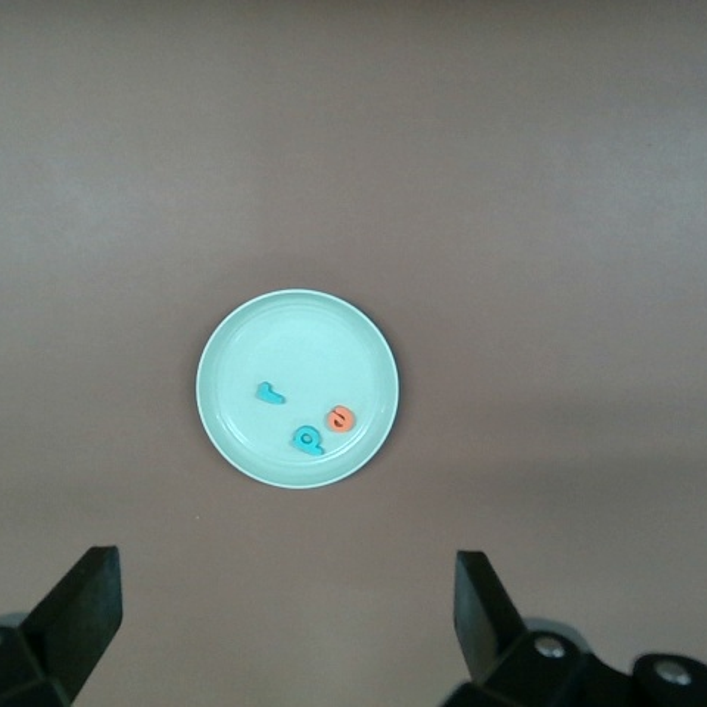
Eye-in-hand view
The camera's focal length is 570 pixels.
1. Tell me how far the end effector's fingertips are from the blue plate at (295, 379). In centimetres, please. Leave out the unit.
41.7
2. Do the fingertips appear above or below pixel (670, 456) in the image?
below
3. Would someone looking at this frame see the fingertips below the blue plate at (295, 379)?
yes
